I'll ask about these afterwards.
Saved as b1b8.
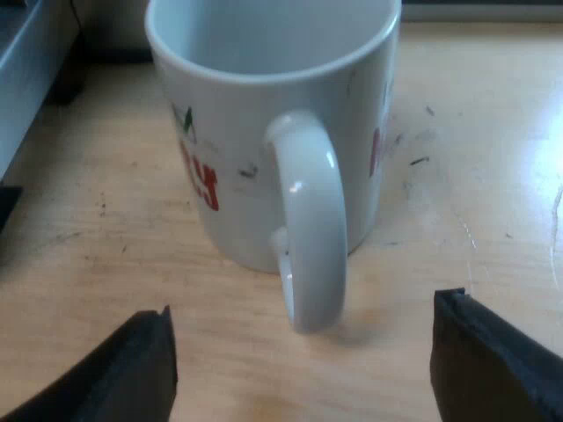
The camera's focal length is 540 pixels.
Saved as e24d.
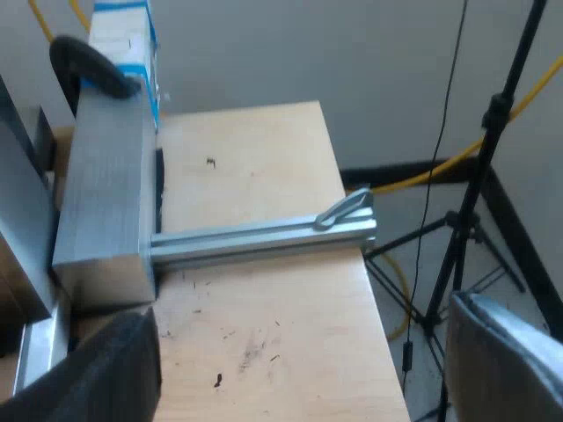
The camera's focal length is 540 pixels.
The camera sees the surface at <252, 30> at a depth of 122.3 cm.
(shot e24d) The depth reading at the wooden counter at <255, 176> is 67.2 cm.
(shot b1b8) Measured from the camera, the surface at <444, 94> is 29.0 cm away.
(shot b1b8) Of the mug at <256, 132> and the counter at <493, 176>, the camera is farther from the counter.
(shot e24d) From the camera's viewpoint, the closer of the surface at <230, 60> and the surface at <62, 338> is the surface at <62, 338>.
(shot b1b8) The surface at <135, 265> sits 22.9 cm from the camera.
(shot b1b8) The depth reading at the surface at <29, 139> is 28.2 cm.
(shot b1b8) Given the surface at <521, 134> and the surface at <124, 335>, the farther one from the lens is the surface at <521, 134>.
